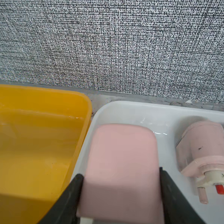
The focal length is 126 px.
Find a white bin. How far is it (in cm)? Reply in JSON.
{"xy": [138, 109], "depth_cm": 25.1}
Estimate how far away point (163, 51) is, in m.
0.305
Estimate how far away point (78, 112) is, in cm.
29.7
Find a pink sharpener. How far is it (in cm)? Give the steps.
Pixel: (118, 154)
Edges: (85, 174), (160, 174)
Size in the image = 160 - 85 = 75 px
Real size ≈ 5.1 cm
Depth = focal length × real size / size in the image = 126 × 5.1 / 75 = 8.6 cm
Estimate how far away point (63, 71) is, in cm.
39.7
